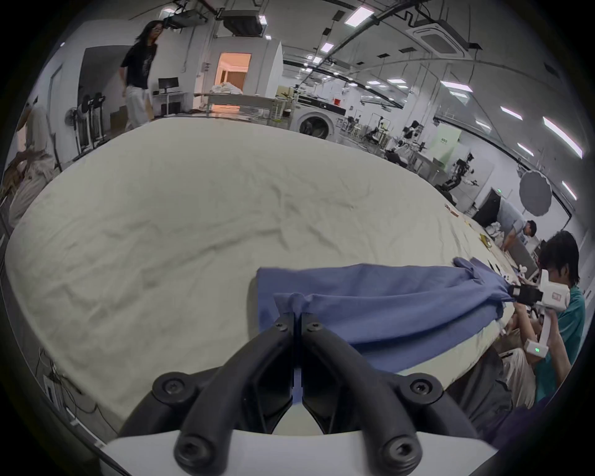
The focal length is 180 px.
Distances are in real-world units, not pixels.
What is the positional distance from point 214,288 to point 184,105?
22.814ft

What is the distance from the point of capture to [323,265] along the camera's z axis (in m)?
0.240

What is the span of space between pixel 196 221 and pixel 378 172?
0.761 metres

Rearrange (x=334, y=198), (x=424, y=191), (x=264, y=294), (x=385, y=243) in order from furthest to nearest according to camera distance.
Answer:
1. (x=424, y=191)
2. (x=334, y=198)
3. (x=385, y=243)
4. (x=264, y=294)

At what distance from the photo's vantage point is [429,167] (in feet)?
15.039

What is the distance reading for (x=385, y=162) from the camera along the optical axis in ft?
3.279

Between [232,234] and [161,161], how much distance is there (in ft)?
1.111

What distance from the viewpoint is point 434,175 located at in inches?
163.15

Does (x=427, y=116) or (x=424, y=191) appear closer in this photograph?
(x=424, y=191)

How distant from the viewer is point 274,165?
0.445 meters

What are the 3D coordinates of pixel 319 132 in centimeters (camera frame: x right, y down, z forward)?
(26.2, -130.8, 192.6)

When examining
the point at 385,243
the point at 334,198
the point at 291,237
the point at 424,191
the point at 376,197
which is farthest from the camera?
the point at 424,191

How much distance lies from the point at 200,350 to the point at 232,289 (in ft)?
0.250

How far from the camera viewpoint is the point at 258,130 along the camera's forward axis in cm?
72.1

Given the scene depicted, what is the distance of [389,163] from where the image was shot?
100.2 centimetres

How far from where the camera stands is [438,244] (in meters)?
0.392

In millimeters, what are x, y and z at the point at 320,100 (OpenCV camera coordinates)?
(251, -1536, 1577)

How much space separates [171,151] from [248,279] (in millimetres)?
475

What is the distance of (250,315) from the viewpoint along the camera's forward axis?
168mm

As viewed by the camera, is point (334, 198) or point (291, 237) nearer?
point (291, 237)

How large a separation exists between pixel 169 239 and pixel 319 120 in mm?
2148

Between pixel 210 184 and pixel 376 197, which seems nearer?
pixel 210 184

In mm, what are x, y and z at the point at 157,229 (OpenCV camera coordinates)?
(-204, -13, 204)
